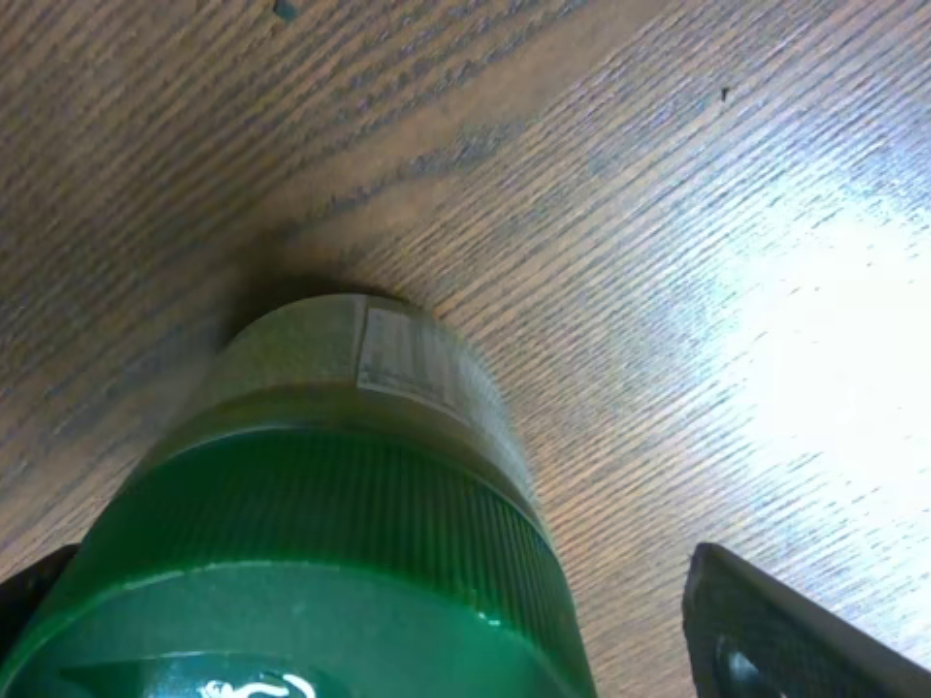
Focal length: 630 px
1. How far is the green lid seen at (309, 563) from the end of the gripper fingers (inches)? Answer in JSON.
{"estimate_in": 1.5}
